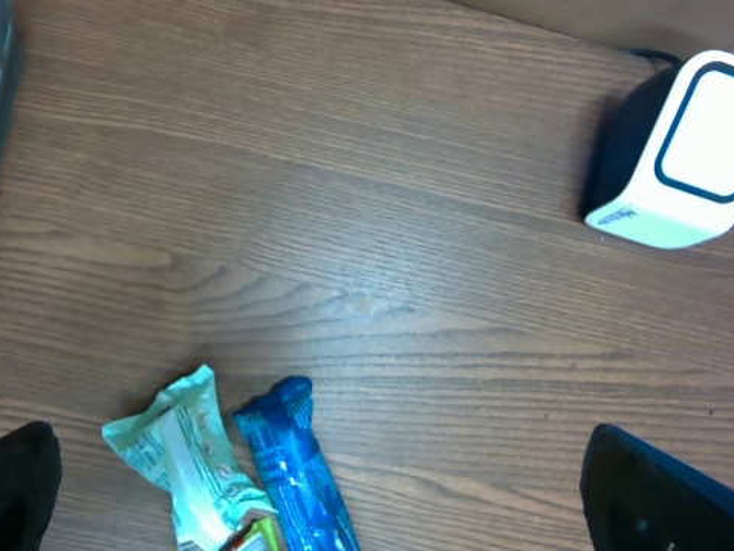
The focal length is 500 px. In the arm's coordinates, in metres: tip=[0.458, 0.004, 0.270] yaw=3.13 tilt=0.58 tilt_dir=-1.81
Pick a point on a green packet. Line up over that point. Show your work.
Green packet: at (170, 443)
Going straight down, the gripper lands at: (259, 361)
Error right in the image ≈ -0.056 m
Error up in the image ≈ -0.048 m
Image right, in the arm's axes = (cos(yaw), sin(yaw)) = (cos(3.13), sin(3.13)) = (-1.000, 0.012)
Image up, in the arm's axes = (-sin(yaw), cos(yaw)) = (-0.012, -1.000)
Move = error right × image right + error up × image up = -0.056 × (-1.000, 0.012) + (-0.048) × (-0.012, -1.000) = (0.057, 0.047) m
Target = tip + move = (0.458, 0.004) + (0.057, 0.047) = (0.515, 0.051) m
Distance to move = √(0.057² + 0.047²) = 0.074 m
Lined up already (within 0.02 m)? 0.074 ≥ 0.02, so no
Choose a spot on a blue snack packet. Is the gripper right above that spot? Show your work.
Blue snack packet: at (272, 420)
Going straight down, the gripper lands at: (259, 361)
Error right in the image ≈ 0.008 m
Error up in the image ≈ -0.037 m
Image right, in the arm's axes = (cos(yaw), sin(yaw)) = (cos(3.13), sin(3.13)) = (-1.000, 0.012)
Image up, in the arm's axes = (-sin(yaw), cos(yaw)) = (-0.012, -1.000)
Move = error right × image right + error up × image up = 0.008 × (-1.000, 0.012) + (-0.037) × (-0.012, -1.000) = (-0.008, 0.037) m
Target = tip + move = (0.458, 0.004) + (-0.008, 0.037) = (0.450, 0.041) m
Distance to move = √((-0.008)² + 0.037²) = 0.038 m
Lined up (within 0.02 m)? 0.038 ≥ 0.02, so no
